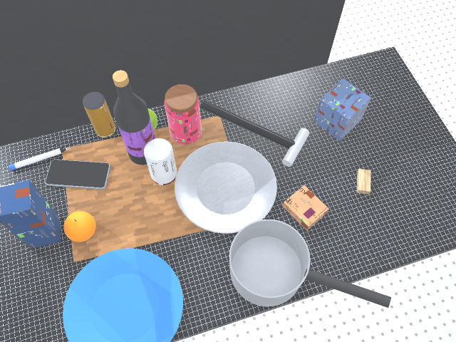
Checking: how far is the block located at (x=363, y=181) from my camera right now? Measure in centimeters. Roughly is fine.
The camera is 114 cm from the block located at (x=363, y=181).
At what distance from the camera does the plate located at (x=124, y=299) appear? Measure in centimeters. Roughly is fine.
Roughly 102 cm from the viewpoint.
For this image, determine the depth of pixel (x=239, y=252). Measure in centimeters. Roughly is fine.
The depth is 107 cm.
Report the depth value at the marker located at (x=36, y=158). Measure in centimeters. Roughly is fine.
The depth is 117 cm.
